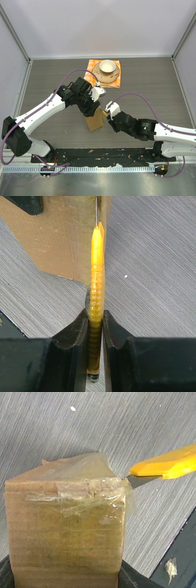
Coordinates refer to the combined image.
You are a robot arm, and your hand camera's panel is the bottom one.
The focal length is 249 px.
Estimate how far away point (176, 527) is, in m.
0.316
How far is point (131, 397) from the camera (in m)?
0.263
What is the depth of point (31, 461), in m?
0.269
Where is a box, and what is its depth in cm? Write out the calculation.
Pixel: (65, 583)
Endpoints: (10, 558), (122, 558)
Apparent span = 122 - 10 = 112 px
Actual span: about 4.9 cm
Distance = focal length * actual span / apparent span = 249 * 4.9 / 112 = 10.9 cm
